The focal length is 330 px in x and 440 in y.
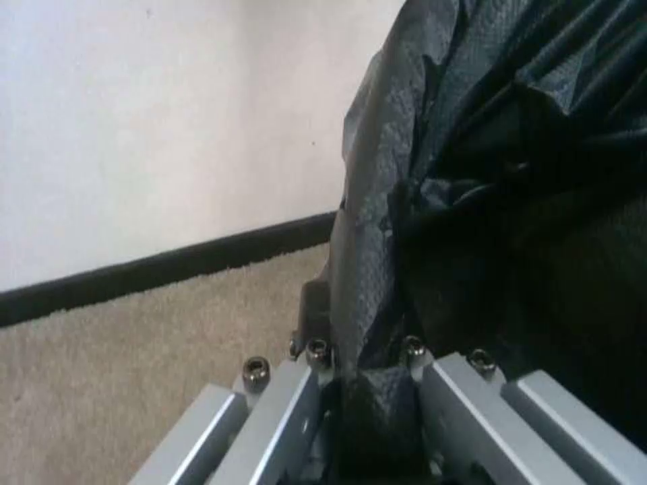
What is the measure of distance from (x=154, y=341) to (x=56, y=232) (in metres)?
0.18

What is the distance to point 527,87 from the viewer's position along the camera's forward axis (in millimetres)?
137

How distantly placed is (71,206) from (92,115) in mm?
116

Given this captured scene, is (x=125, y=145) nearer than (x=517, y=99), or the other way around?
(x=517, y=99)

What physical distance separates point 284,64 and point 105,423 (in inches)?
17.38

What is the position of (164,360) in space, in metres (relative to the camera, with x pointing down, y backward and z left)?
(0.132, -0.499, 0.241)

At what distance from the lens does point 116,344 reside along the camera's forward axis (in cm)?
51.1

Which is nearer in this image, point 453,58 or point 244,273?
point 453,58

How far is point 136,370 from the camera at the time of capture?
490 mm

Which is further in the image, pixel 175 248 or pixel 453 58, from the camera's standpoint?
pixel 175 248

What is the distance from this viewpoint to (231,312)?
548 mm

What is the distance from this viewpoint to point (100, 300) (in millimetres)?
548

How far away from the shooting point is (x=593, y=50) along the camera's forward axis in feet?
0.44

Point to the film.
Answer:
[371,316]

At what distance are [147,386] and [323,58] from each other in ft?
1.42

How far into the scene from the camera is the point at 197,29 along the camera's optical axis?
380 mm

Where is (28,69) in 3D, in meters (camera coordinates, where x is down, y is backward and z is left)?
(-0.141, -0.345, 0.312)

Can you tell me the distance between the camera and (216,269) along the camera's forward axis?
0.59 metres
